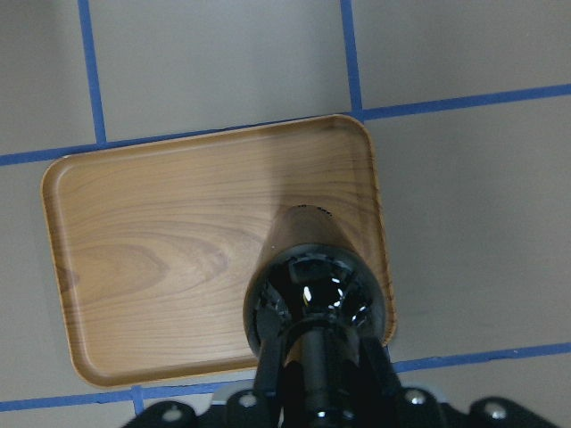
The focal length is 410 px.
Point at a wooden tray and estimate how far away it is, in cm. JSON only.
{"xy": [159, 225], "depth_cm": 39.2}
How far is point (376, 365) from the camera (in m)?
0.137
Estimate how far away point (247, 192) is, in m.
0.388
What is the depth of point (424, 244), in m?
0.390
